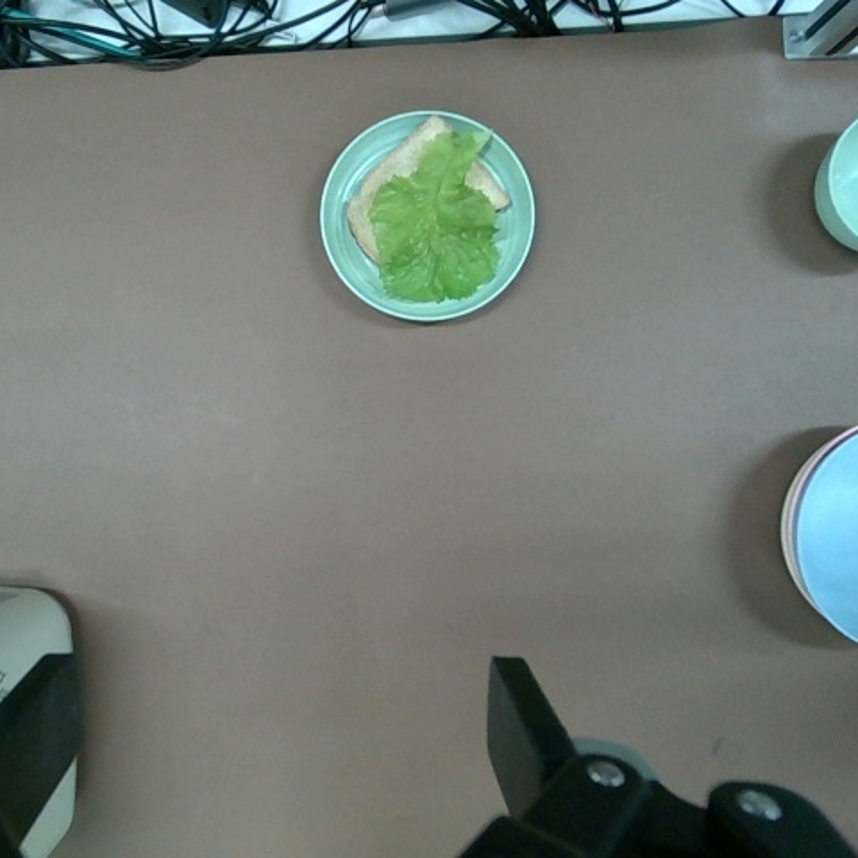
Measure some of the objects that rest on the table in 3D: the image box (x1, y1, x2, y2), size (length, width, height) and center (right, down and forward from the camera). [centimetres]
mint green plate: [320, 111, 534, 322], [19.6, 19.3, 2.0], [-0.4, -19.8, 66.2] cm

